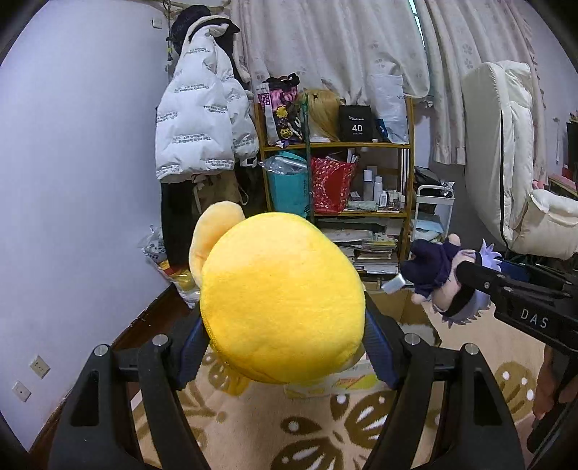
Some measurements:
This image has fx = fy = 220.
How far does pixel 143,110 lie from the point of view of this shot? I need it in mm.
About 872 mm.
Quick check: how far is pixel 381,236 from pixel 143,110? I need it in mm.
The distance is about 1447 mm.
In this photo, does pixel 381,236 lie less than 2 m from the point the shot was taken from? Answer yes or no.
yes
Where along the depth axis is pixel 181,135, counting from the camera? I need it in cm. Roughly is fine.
Maybe 65 cm.
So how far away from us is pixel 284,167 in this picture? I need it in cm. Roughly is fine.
94 cm.
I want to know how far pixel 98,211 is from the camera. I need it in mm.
Approximately 741 mm.
